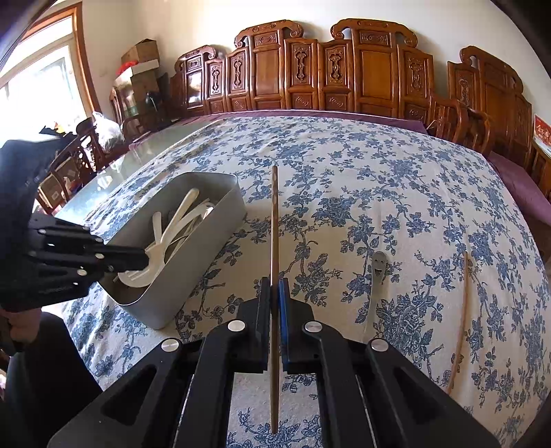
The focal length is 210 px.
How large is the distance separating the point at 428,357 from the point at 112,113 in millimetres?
2484

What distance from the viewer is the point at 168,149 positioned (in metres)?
0.586

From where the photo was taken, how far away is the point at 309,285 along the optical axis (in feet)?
0.670

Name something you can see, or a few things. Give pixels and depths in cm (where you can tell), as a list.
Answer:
- wooden chopstick (274, 214)
- blue-flowered tablecloth (378, 165): 35.3 cm

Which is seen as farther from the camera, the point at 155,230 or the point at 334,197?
the point at 334,197

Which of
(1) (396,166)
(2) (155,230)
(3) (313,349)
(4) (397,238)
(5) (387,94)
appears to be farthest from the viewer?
(5) (387,94)

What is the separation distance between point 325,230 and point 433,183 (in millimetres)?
248

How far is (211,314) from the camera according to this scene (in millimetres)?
192

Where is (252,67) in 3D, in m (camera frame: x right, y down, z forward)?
(-0.149, -1.155, 1.154)

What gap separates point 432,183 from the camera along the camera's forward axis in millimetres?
299

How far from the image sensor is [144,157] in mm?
612

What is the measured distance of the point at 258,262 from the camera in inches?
9.18

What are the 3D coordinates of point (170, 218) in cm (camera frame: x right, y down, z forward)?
(-15.9, -2.2, 29.9)

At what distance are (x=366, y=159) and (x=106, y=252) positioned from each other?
0.429 meters

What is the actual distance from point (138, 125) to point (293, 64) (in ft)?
4.447

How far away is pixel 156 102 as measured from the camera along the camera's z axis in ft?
4.605

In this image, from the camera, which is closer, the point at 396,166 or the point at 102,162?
the point at 396,166

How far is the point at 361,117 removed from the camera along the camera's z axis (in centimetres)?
95.1
